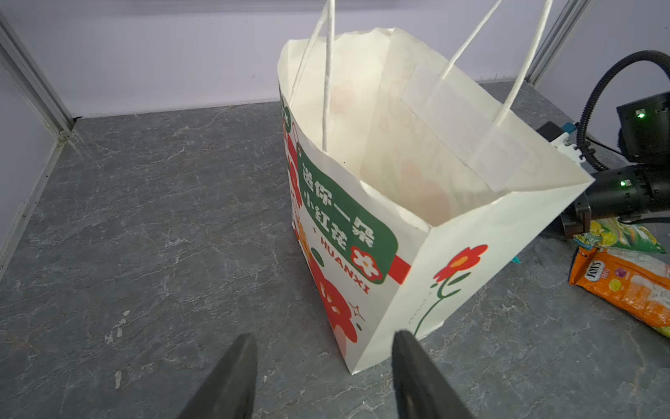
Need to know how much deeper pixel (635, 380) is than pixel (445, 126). Approximately 127 mm.
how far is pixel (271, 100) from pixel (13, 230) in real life Just about 487 mm.
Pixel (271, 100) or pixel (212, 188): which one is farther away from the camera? Pixel (271, 100).
